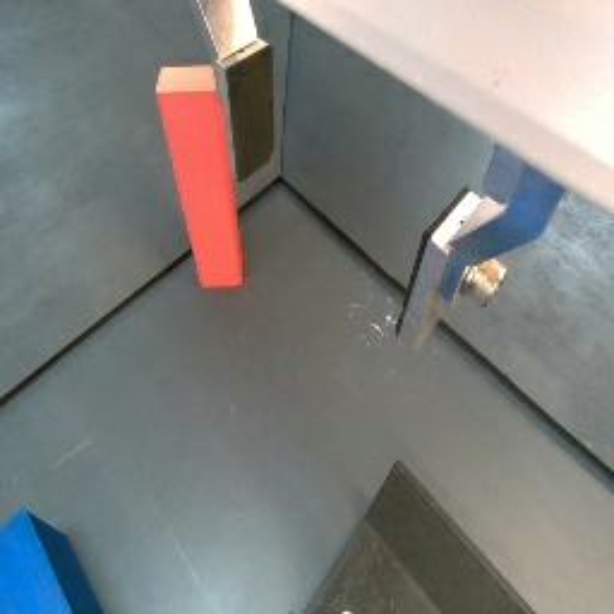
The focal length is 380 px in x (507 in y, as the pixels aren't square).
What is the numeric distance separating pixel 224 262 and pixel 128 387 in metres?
0.12

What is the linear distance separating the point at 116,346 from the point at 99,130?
14.5cm

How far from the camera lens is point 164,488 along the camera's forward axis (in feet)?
0.91

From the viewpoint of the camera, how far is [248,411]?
12.06 inches

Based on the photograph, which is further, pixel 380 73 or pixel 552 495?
pixel 380 73

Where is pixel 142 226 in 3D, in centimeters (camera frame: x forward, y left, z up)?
(35.3, 14.8, 5.9)

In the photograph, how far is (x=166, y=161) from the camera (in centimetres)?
36.2

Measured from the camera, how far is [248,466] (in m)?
0.28

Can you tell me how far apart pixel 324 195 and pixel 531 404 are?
0.24 metres

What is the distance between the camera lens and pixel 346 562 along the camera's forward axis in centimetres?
25.0

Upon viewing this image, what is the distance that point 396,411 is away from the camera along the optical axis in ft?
1.01

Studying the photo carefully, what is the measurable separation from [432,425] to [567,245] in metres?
0.15

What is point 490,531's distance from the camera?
10.41 inches

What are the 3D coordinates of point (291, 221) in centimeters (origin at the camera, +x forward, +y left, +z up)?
(40.9, 0.9, 7.2)

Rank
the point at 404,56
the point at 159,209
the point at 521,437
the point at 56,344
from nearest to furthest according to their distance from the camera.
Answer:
the point at 404,56, the point at 521,437, the point at 56,344, the point at 159,209

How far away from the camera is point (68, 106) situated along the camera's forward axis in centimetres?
31.7

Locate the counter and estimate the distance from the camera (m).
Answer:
(214,456), 0.288 m

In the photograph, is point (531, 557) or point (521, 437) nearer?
point (531, 557)
